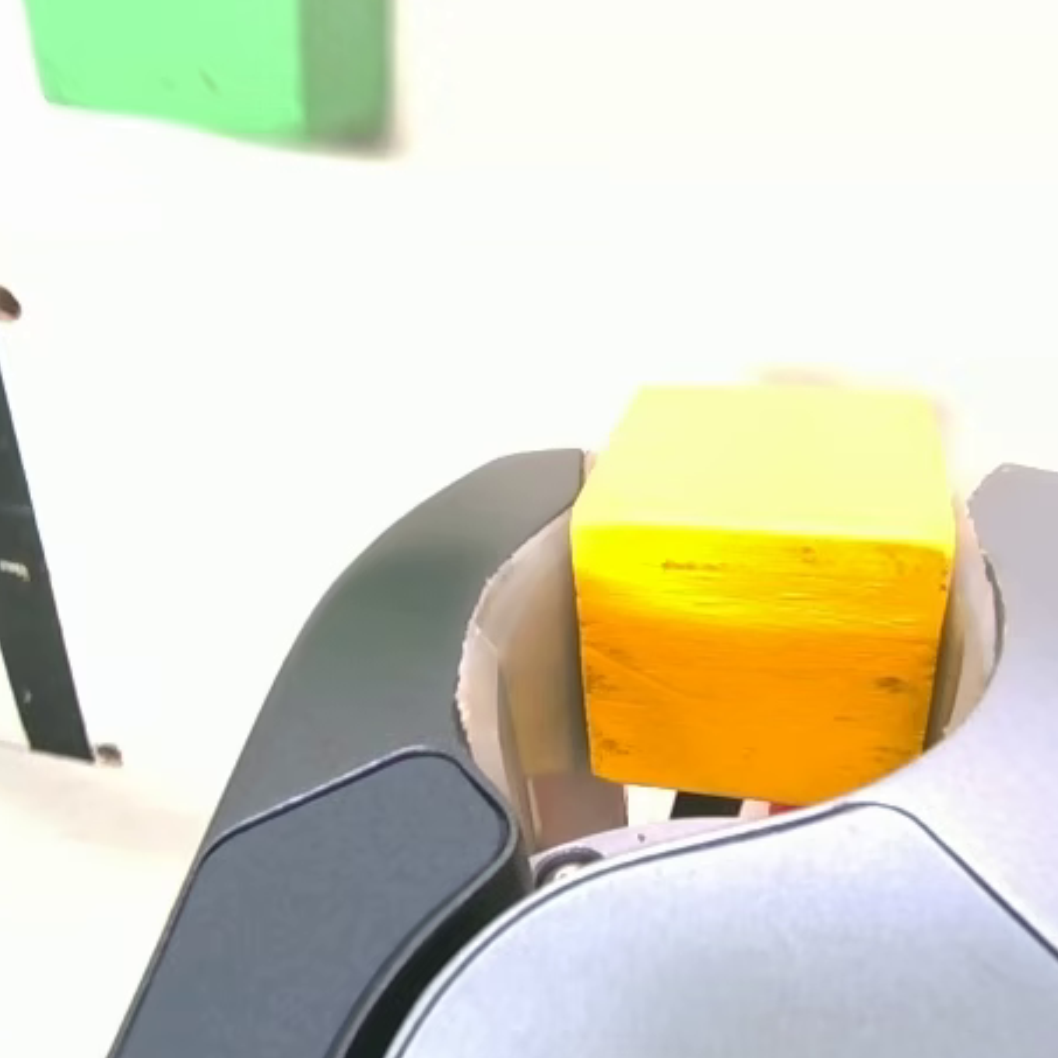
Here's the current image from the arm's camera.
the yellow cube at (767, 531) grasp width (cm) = 3.8
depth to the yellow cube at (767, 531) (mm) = 92
